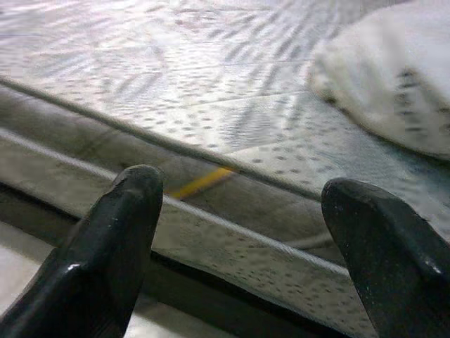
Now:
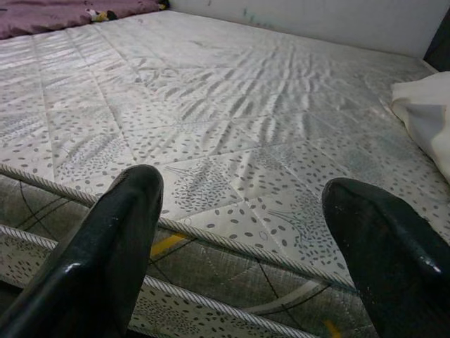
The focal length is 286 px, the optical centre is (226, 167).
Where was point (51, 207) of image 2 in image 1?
[105, 137]
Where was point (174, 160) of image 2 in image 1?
[219, 99]
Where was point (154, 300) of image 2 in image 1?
[198, 231]
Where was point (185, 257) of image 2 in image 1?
[231, 189]
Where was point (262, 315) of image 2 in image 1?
[304, 248]
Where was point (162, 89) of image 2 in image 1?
[204, 31]
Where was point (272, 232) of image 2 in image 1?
[319, 171]
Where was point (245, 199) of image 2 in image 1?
[291, 139]
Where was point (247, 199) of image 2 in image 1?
[293, 139]
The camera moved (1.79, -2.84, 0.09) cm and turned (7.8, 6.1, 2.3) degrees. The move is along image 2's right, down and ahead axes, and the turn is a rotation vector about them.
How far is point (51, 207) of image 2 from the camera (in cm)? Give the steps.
Same point in image 1: (105, 137)
Lens distortion: small
With the camera's turn undone = (105, 137) rotated by (-7.8, -6.1, -2.3) degrees = (67, 181)
Shift in y = 181 - 207 = -26 px
Pixels from centre = 181 - 167 = 14 px
Depth = (focal length * move down - pixels from centre * move ahead) / shift = (286 * (-2.84) - 14 * 0.09) / (-26) = (-812.24 - 1.26) / (-26) = -813.5 / (-26) = 31.3 cm
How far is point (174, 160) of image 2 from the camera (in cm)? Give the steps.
Same point in image 1: (219, 99)
Lens distortion: small
With the camera's turn undone = (219, 99) rotated by (-7.8, -6.1, -2.3) degrees = (187, 140)
Shift in y = 140 - 160 = -20 px
Pixels from centre = 140 - 167 = -27 px
Depth = (focal length * move down - pixels from centre * move ahead) / shift = (286 * (-2.84) - (-27) * 0.09) / (-20) = (-812.24 - (-2.43)) / (-20) = -809.81 / (-20) = 40.5 cm
